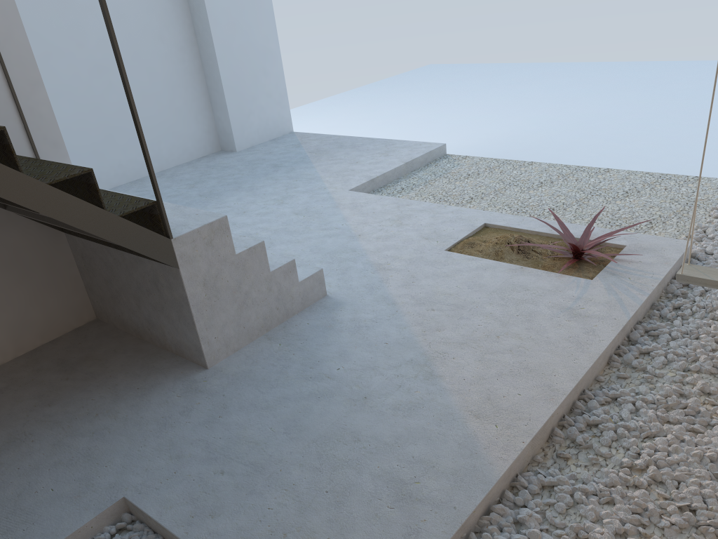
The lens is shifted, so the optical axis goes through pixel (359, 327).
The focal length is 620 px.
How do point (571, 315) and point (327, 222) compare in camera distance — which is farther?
point (327, 222)

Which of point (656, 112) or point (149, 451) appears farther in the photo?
point (656, 112)

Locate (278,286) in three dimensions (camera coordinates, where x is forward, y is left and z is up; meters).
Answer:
(3.49, 0.46, 0.23)

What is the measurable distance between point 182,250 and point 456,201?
3.03m

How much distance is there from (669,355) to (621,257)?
3.21 ft

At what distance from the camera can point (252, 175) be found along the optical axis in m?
6.41

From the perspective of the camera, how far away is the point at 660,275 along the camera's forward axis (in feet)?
11.7

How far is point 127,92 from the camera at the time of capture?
8.41 ft

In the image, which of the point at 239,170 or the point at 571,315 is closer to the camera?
the point at 571,315

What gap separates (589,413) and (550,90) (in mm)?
10904

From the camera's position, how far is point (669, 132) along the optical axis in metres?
8.67

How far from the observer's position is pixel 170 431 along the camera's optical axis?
282 centimetres

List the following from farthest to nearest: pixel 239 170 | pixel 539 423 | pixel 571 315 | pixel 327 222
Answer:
pixel 239 170
pixel 327 222
pixel 571 315
pixel 539 423

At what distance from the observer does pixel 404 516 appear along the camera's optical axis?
223 centimetres

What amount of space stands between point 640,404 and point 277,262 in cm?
201

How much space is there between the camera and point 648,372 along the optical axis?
2.97m

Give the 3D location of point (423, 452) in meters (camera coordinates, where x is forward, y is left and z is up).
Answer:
(2.51, -0.26, -0.50)

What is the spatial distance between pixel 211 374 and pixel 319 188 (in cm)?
301

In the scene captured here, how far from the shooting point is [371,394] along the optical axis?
2885 millimetres

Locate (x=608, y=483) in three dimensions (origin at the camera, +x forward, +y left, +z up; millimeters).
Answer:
(2377, -957, -595)

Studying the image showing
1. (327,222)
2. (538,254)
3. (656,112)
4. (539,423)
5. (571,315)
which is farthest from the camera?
(656,112)

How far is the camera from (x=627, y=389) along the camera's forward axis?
2.85 meters

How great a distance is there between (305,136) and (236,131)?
86 cm
